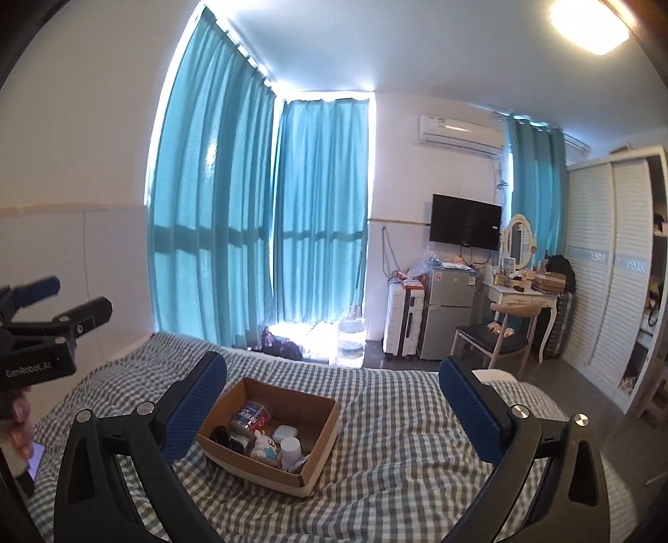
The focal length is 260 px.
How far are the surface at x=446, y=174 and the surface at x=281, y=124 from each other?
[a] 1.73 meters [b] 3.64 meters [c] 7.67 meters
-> a
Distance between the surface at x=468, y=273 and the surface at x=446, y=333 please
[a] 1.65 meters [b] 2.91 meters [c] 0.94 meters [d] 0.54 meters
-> d
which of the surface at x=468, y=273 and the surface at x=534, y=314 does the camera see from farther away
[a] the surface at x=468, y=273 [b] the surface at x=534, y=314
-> a
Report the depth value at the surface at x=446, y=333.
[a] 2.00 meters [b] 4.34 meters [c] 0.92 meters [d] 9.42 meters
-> a
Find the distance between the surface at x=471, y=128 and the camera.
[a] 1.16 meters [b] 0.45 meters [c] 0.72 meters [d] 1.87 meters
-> d
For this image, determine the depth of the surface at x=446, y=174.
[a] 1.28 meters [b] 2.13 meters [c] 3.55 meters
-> b
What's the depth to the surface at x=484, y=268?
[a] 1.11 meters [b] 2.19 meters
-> b
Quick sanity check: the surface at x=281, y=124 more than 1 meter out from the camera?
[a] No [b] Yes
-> b
